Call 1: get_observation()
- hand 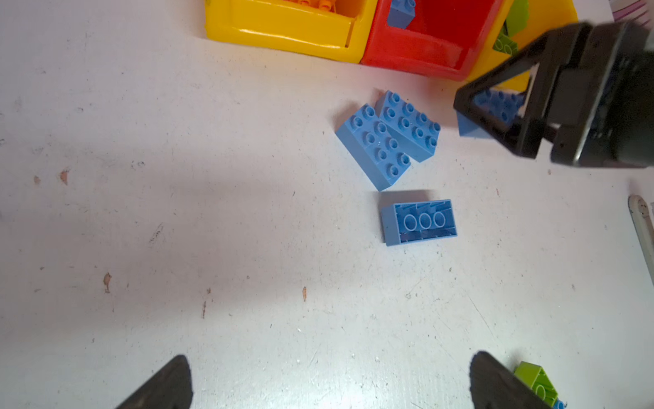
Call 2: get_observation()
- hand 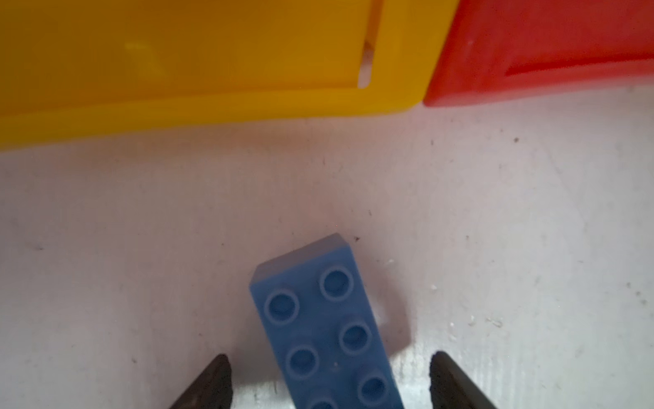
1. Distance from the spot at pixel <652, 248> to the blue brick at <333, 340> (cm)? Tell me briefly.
Looks like 13.8 centimeters.
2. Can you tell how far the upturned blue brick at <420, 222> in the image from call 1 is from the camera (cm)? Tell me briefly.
Somewhere near 23.9 centimeters.
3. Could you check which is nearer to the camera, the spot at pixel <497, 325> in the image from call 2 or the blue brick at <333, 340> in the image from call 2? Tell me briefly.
The blue brick at <333, 340> in the image from call 2, I think.
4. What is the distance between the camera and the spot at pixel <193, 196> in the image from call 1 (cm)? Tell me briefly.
19.0 centimeters from the camera.
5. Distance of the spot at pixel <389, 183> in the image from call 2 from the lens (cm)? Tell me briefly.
About 10.0 centimeters.
